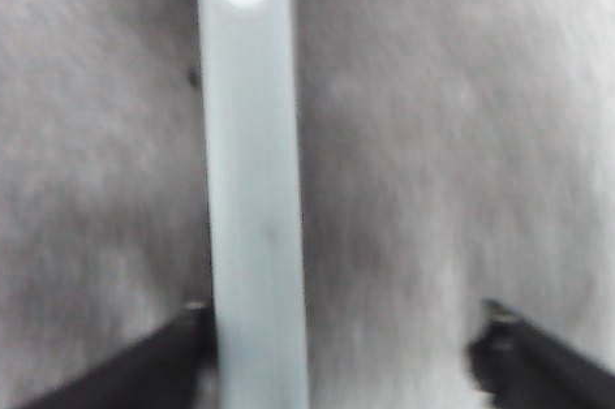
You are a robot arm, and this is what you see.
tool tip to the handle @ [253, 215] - 3.3 centimeters
